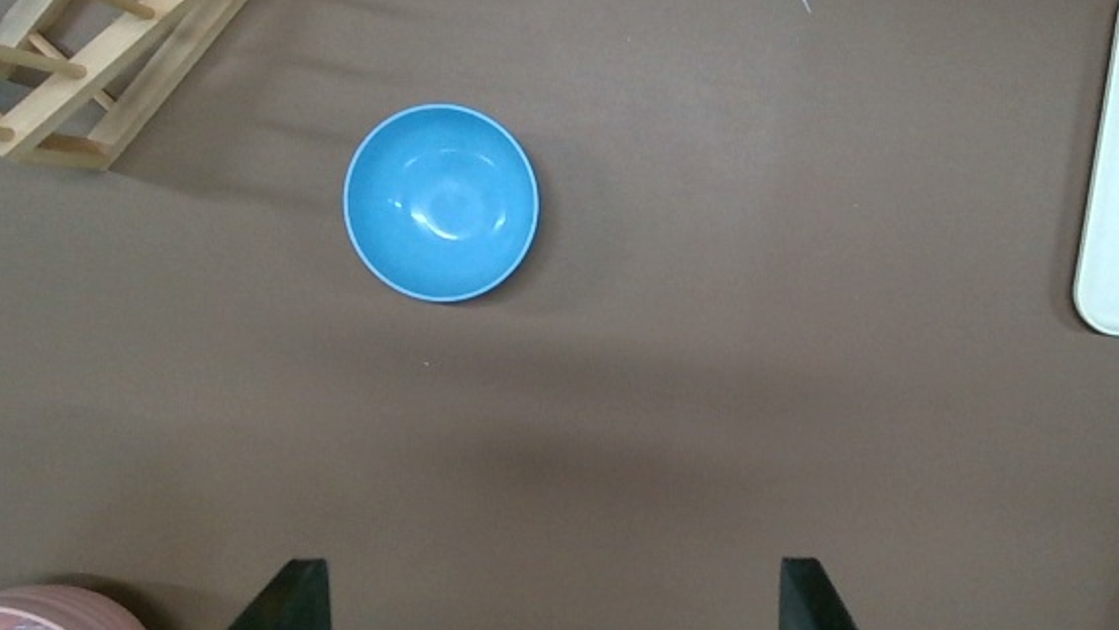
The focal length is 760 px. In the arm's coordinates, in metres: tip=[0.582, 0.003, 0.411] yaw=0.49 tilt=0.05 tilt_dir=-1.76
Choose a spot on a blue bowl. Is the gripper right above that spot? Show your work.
Blue bowl: pixel (439, 180)
Going straight down, the gripper lands at: (611, 297)
Offset right in the image ≈ -0.125 m
Offset up in the image ≈ 0.089 m
Image right, in the arm's axes = (cos(yaw), sin(yaw)) = (cos(0.49), sin(0.49)) = (0.882, 0.471)
Image up, in the arm's axes = (-sin(yaw), cos(yaw)) = (-0.471, 0.882)
Move = offset right × image right + offset up × image up = -0.125 × (0.882, 0.471) + 0.089 × (-0.471, 0.882) = (-0.152, 0.020) m
Target = tip + move = (0.582, 0.003) + (-0.152, 0.020) = (0.430, 0.023) m
Distance to move = √((-0.152)² + 0.020²) = 0.153 m
Lined up (within 0.02 m)? 0.153 ≥ 0.02, so no
